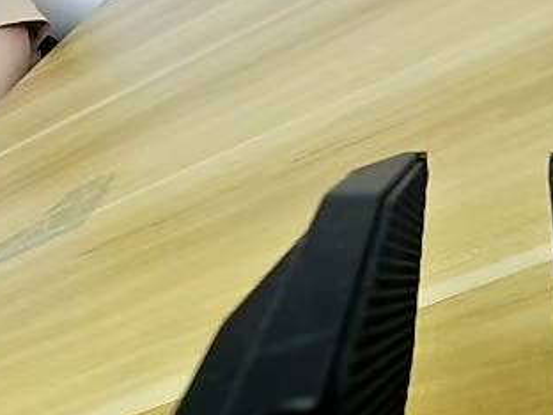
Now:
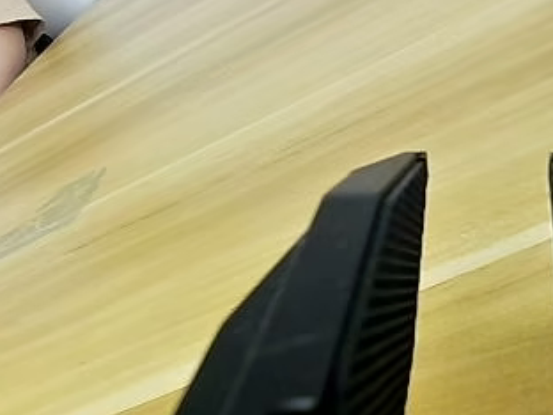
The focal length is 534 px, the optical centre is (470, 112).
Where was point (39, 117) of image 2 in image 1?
[46, 120]
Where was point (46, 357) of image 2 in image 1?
[58, 359]
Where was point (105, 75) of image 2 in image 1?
[113, 80]
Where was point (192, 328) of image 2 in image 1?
[205, 335]
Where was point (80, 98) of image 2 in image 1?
[88, 102]
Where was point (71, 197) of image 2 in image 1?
[81, 201]
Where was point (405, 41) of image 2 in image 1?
[415, 58]
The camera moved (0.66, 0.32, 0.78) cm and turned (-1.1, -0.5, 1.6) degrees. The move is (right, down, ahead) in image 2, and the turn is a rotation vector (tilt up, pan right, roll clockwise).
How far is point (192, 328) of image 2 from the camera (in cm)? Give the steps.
In image 1: (205, 335)
Lens distortion: small
Corrected for the turn = (205, 335) rotated by (1.1, 0.5, -1.6) degrees = (219, 329)
Disparity in x = 219 - 192 = 27 px
Pixels from centre = 219 - 470 = -251 px
Depth = (focal length * move right - pixels from centre * move ahead) / disparity = (534 * 0.66 - (-251) * 0.78) / 27 = (352.44 - (-195.78)) / 27 = 548.22 / 27 = 20.3 cm
